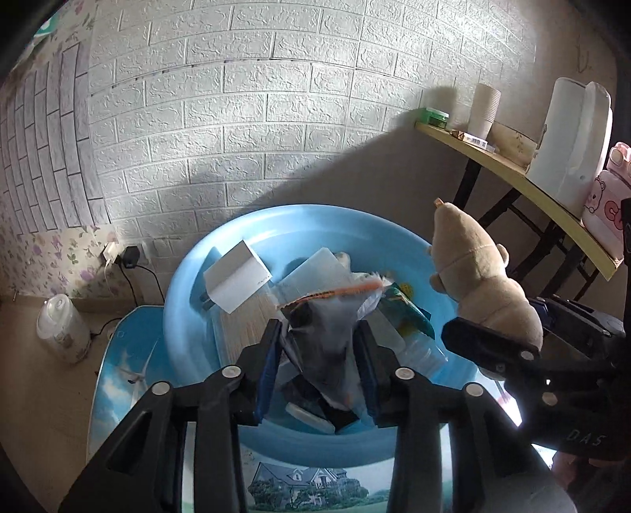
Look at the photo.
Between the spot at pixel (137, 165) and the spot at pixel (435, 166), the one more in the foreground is the spot at pixel (137, 165).
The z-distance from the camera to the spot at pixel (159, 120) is 399 mm.
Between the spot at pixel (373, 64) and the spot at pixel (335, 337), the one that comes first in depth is the spot at pixel (335, 337).
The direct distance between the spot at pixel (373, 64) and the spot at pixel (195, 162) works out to 485 mm.
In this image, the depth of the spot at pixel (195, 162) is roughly 496 mm.
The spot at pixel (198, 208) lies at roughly 578 mm from the camera.
